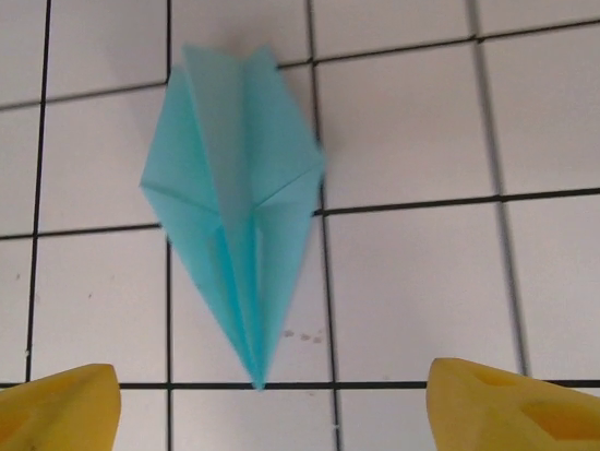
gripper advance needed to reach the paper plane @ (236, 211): 15.5 cm
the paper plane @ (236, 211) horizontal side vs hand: left
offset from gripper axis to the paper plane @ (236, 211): 1.7 cm left and 2.9 cm down
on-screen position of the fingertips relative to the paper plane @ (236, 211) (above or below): below
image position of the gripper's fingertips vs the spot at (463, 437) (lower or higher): higher
